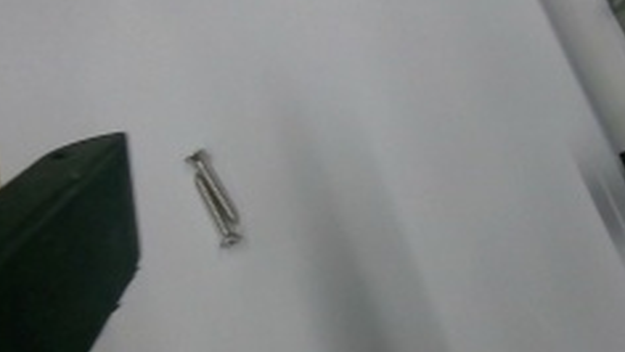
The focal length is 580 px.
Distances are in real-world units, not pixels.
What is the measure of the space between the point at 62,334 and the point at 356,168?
11.3cm

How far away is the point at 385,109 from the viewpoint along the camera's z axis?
18.0cm

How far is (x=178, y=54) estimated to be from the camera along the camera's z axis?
7.45 inches

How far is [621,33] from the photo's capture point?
0.179 metres

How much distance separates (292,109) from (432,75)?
0.046 meters

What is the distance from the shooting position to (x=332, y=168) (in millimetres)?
178

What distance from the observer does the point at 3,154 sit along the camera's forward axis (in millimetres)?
188

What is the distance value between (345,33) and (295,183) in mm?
52

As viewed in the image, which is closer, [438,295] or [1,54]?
[438,295]

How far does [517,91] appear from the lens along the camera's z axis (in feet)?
0.584

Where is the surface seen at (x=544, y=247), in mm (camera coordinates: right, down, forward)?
(69, 21, 169)

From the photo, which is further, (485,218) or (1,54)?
(1,54)

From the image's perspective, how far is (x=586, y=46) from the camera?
17.9cm

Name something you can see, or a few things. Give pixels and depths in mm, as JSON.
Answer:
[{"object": "screw", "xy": [215, 199], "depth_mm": 178}]

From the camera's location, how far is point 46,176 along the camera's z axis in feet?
0.265

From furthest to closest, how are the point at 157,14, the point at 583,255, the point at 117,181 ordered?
the point at 157,14, the point at 583,255, the point at 117,181

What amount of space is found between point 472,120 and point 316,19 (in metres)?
0.061

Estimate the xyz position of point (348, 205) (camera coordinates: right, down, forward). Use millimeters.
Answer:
(11, 9, 176)
